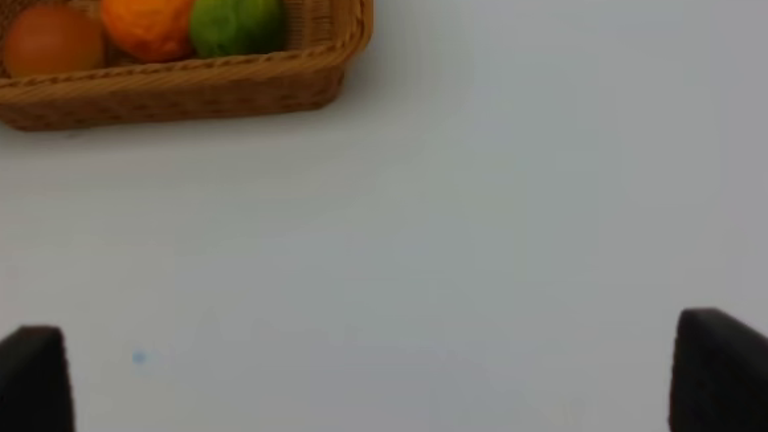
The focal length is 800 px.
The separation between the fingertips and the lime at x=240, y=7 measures 16.8 in.
